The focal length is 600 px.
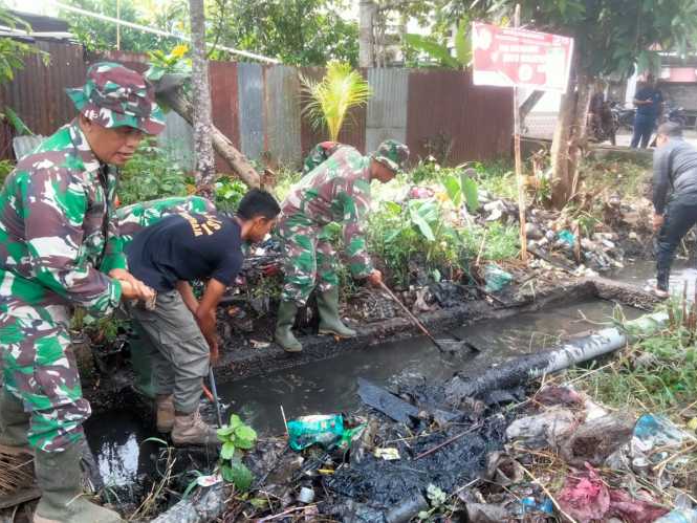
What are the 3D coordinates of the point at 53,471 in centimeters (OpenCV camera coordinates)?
(-124, 88, 253)

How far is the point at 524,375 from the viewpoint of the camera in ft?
13.6

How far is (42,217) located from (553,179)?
7.67 m

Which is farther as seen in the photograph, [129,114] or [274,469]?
[274,469]

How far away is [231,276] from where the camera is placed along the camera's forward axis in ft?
11.3

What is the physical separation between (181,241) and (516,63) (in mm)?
4656

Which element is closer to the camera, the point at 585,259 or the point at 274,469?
the point at 274,469

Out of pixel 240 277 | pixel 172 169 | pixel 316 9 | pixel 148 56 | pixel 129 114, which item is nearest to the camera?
pixel 129 114

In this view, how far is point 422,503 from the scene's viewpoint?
2800mm

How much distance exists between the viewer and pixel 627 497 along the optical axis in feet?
9.10

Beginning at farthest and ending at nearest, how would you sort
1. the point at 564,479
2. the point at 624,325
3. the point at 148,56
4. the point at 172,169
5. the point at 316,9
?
1. the point at 316,9
2. the point at 148,56
3. the point at 172,169
4. the point at 624,325
5. the point at 564,479

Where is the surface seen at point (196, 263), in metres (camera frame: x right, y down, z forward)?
(-0.88, 0.01, 3.47)

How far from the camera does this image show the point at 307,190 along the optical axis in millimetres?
4909

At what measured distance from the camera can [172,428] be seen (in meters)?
3.83

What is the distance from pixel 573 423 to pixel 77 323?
11.5ft

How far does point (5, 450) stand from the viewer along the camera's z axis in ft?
9.16

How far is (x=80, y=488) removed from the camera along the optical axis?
2642 millimetres

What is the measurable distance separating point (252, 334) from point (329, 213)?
1222mm

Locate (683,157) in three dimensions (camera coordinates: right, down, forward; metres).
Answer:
(3.44, -1.06, 6.02)

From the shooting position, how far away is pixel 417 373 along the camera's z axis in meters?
4.90

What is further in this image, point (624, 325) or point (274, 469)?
point (624, 325)

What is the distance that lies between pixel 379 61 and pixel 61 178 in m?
11.1

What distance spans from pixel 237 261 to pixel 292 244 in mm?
1519
